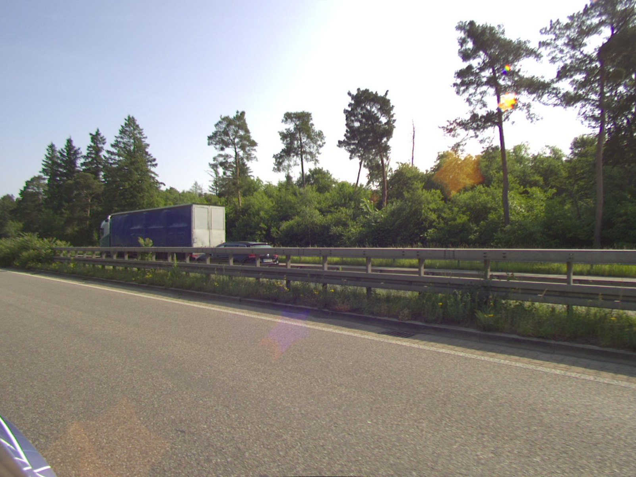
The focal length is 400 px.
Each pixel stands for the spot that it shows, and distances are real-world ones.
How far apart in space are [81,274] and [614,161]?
4070 cm

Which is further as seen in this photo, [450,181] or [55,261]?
[450,181]

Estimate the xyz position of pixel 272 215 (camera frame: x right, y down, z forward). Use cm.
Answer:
(-617, -303, 5351)

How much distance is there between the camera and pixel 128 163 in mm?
80220

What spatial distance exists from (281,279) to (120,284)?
7.93 metres

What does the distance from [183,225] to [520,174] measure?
40.1m

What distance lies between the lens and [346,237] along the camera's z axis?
39837 mm

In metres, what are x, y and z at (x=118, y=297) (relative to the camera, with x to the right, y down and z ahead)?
(-5.75, 1.64, 11.55)

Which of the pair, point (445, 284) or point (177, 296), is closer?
point (445, 284)

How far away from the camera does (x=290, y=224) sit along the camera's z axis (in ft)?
150

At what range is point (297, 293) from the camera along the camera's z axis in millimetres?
9528

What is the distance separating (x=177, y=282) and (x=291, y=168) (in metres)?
36.8

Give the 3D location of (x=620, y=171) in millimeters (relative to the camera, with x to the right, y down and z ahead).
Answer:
(22487, -4818, 29115)

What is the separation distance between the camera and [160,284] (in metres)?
13.1

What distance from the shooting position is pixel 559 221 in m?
29.2

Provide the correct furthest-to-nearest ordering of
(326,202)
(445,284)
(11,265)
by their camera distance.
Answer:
(326,202) > (11,265) > (445,284)

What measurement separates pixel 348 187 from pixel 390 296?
47191 mm

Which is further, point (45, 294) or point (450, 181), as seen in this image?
point (450, 181)

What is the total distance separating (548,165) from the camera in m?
51.5

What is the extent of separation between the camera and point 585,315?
5531 mm

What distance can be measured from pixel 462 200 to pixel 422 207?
3.75 metres

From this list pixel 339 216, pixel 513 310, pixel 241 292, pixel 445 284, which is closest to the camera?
pixel 513 310

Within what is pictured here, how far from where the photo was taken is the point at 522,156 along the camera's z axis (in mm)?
51911
